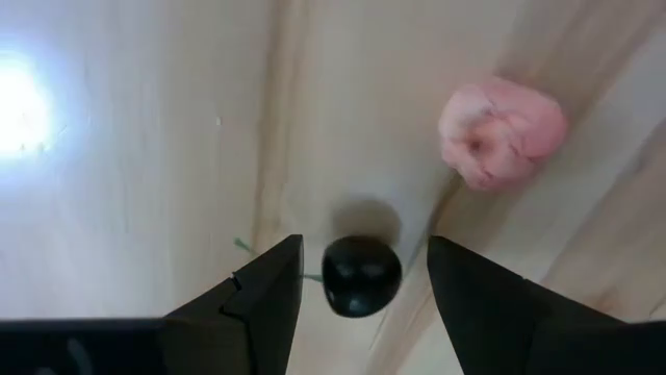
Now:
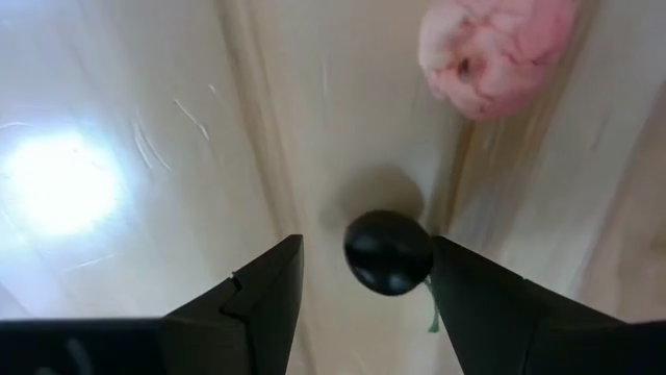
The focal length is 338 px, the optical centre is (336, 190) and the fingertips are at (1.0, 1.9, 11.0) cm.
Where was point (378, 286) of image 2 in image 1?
[341, 309]
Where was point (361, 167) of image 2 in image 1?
[355, 193]
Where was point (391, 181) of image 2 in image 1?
[377, 212]
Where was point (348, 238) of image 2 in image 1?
[327, 256]
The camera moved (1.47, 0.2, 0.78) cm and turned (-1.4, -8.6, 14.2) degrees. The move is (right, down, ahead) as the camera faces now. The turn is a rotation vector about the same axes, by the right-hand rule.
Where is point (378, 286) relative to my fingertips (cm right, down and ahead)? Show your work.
Match in image 1: (341, 309)
Lens distortion: small
Without the rotation = (341, 309) rotated by (1.4, 8.6, -14.2) degrees = (420, 291)
Disparity in x = 420 - 378 = 42 px
Pixels from centre = 420 - 336 = 84 px
Depth = (focal length * move right - pixels from centre * move ahead) / disparity = (338 * 1.47 - 84 * 0.78) / 42 = (496.86 - 65.52) / 42 = 431.34 / 42 = 10.3 cm
Right of the camera = (x - centre x) * depth / focal length = (378 - 336) * 10.3 / 338 = 1.3 cm
Down from the camera = (y - centre y) * depth / focal length = (286 - 190) * 10.3 / 338 = 2.9 cm
Offset = (right, down, depth) - fingertips = (1.3, 2.9, 10.3) - (1.0, 1.9, 11.0) = (0.3, 1.0, -0.7) cm
Between the fingers? yes
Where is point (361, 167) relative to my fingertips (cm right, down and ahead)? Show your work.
Match in image 1: (355, 193)
Lens distortion: small
Without the rotation = (355, 193) rotated by (1.4, 8.6, -14.2) degrees = (405, 174)
Disparity in x = 405 - 361 = 44 px
Pixels from centre = 405 - 336 = 69 px
Depth = (focal length * move right - pixels from centre * move ahead) / disparity = (338 * 1.47 - 69 * 0.78) / 44 = (496.86 - 53.82) / 44 = 443.04 / 44 = 10.1 cm
Right of the camera = (x - centre x) * depth / focal length = (361 - 336) * 10.1 / 338 = 0.7 cm
Down from the camera = (y - centre y) * depth / focal length = (167 - 190) * 10.1 / 338 = -0.7 cm
Offset = (right, down, depth) - fingertips = (0.7, -0.7, 10.1) - (1.0, 1.9, 11.0) = (-0.3, -2.6, -0.9) cm
Between the fingers? no
